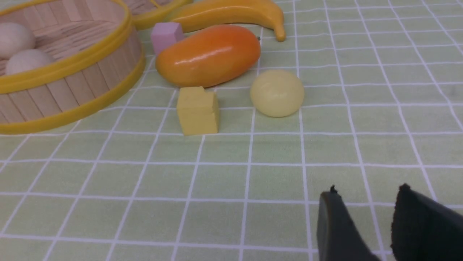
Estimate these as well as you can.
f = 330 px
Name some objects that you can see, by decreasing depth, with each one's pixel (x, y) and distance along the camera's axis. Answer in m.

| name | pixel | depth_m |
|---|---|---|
| purple block | [164, 35] | 0.425 |
| white egg | [15, 38] | 0.412 |
| orange mango | [214, 55] | 0.359 |
| round wooden basket | [96, 47] | 0.349 |
| white egg | [26, 60] | 0.341 |
| yellow potato | [278, 93] | 0.321 |
| yellow block | [198, 109] | 0.309 |

